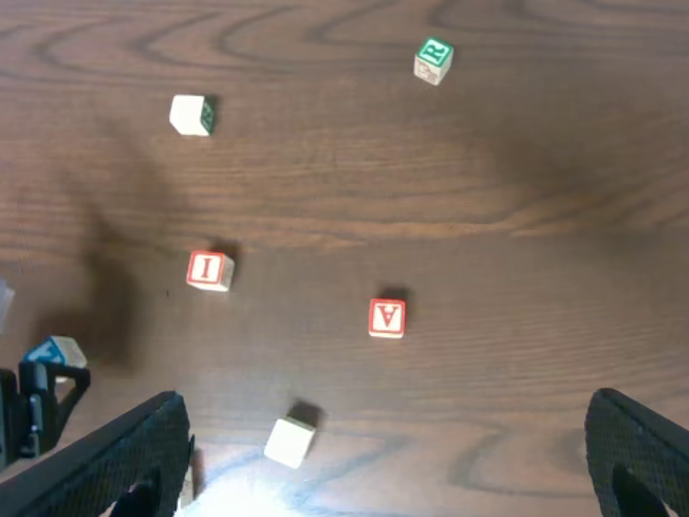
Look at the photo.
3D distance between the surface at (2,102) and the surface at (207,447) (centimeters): 43.6
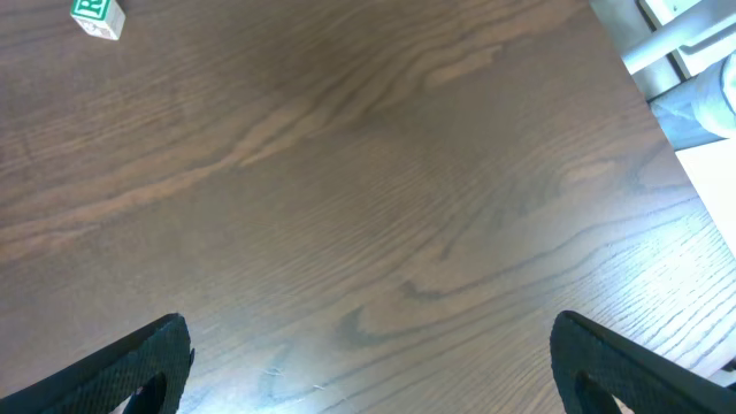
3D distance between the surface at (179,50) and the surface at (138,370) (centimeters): 39.4
